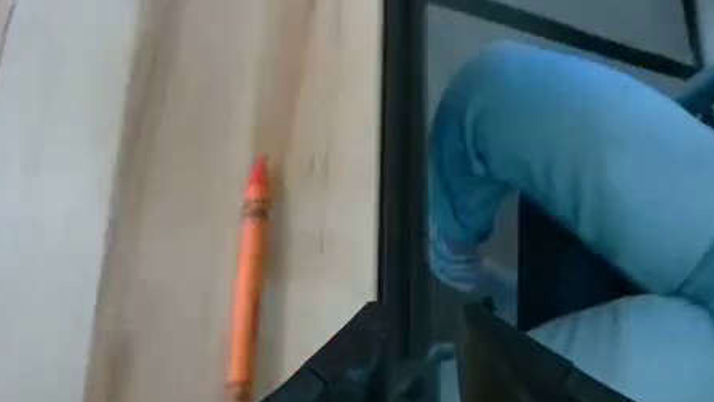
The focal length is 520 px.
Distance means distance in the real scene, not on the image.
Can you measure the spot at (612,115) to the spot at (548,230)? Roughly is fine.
About 6 inches apart.
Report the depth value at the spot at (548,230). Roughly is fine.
About 26 inches from the camera.
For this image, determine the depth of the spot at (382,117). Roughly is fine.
It's about 8 inches away.
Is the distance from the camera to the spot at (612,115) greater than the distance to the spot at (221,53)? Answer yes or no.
yes
